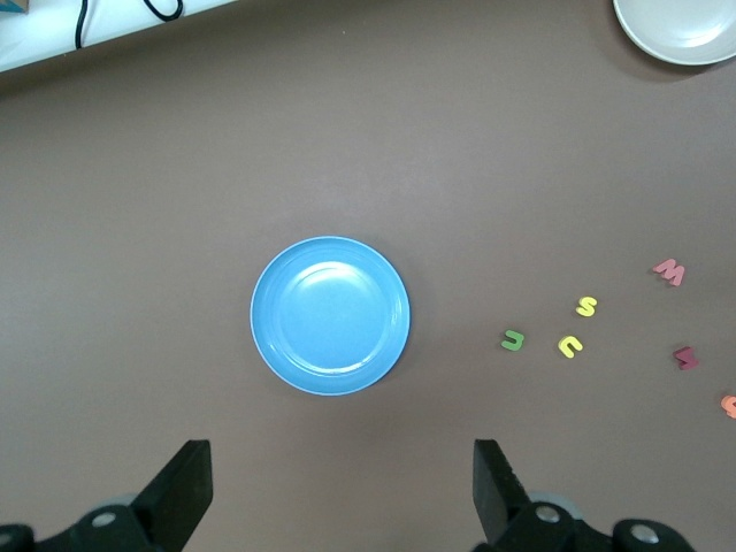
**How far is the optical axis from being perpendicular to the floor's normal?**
86°

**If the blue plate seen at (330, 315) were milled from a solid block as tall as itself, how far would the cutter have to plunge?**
18 mm

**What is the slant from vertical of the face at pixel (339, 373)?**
66°

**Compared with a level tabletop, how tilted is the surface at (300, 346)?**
4°

